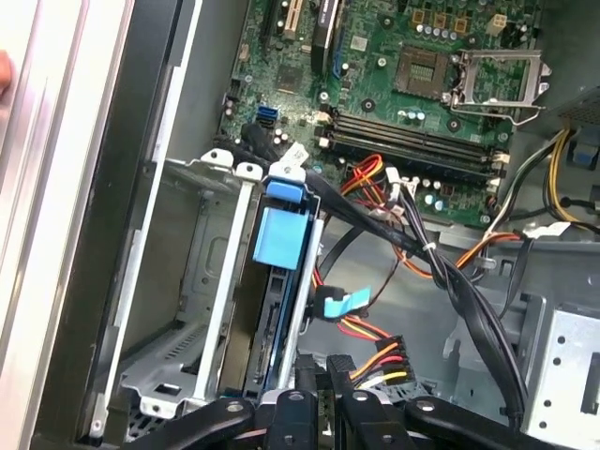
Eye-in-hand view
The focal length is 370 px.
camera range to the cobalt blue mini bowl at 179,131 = not in view
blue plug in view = true
